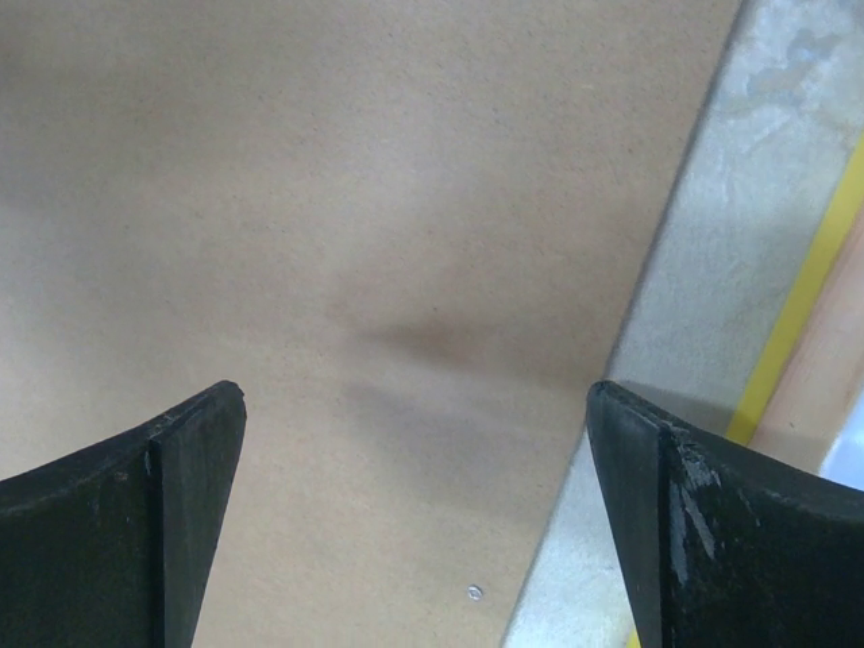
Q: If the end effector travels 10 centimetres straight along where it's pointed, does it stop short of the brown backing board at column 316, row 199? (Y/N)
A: N.
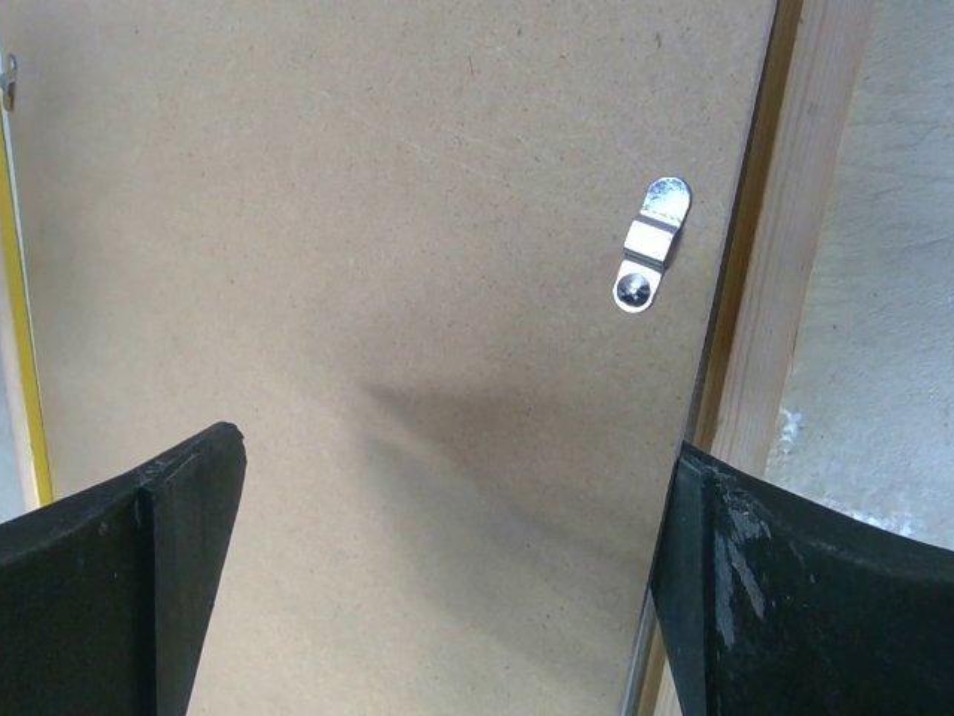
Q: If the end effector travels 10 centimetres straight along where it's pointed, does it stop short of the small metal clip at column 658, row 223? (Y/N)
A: N.
